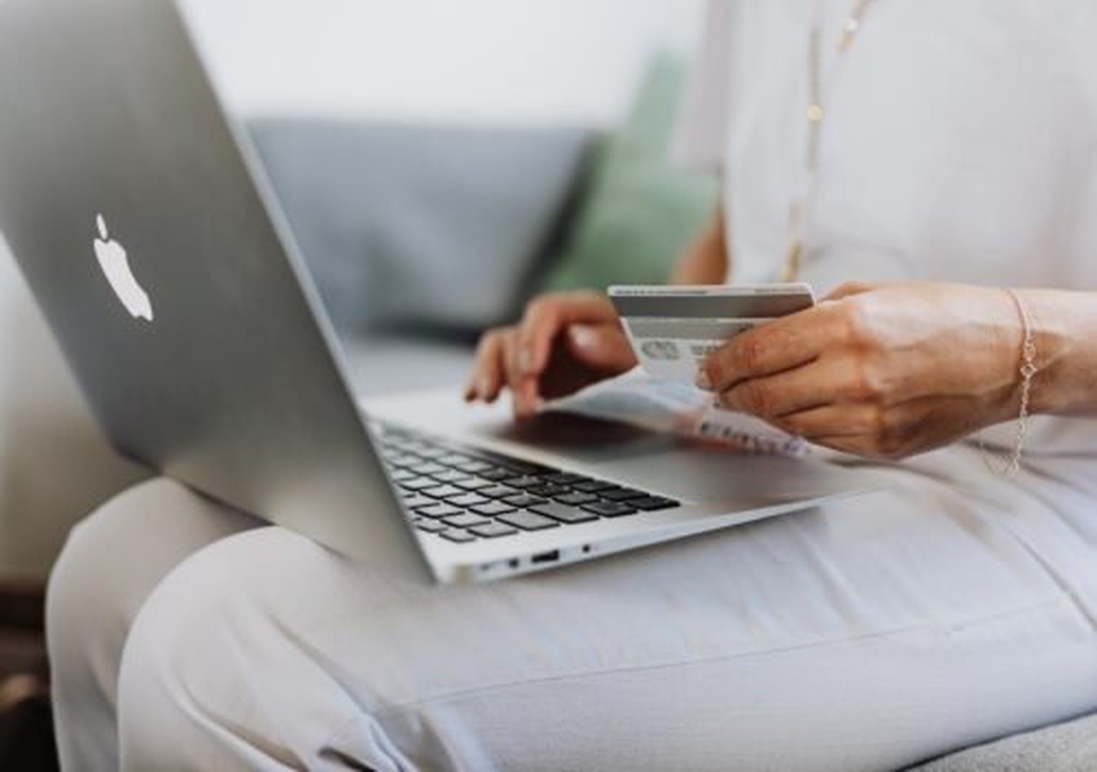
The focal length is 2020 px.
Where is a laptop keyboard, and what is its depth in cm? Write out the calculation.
Pixel: (496, 490)
Edge pixels: (389, 474), (679, 505)
Size in pixels = sqrt((679 - 389)**2 + (505 - 474)**2) = 292 px
True size ~ 13.3 cm
Depth = focal length * true size / size in pixels = 2020 * 13.3 / 292 = 92.0 cm
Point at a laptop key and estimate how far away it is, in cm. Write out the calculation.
Pixel: (564, 514)
Edge pixels: (532, 507), (597, 518)
Size in pixels = sqrt((597 - 532)**2 + (518 - 507)**2) = 66 px
True size ~ 2.9 cm
Depth = focal length * true size / size in pixels = 2020 * 2.9 / 66 = 88.8 cm
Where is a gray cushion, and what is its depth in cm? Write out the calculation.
Pixel: (420, 213)
Edge pixels: (284, 205), (556, 222)
Size in pixels = sqrt((556 - 284)**2 + (222 - 205)**2) = 273 px
True size ~ 26.4 cm
Depth = focal length * true size / size in pixels = 2020 * 26.4 / 273 = 195.3 cm
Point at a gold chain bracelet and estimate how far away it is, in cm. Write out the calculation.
Pixel: (1025, 395)
Edge pixels: (1008, 479), (1023, 299)
Size in pixels = sqrt((1023 - 1008)**2 + (479 - 299)**2) = 181 px
True size ~ 8.1 cm
Depth = focal length * true size / size in pixels = 2020 * 8.1 / 181 = 90.4 cm
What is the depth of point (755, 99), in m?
1.27
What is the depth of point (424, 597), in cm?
87.3
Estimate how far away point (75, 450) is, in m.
1.69
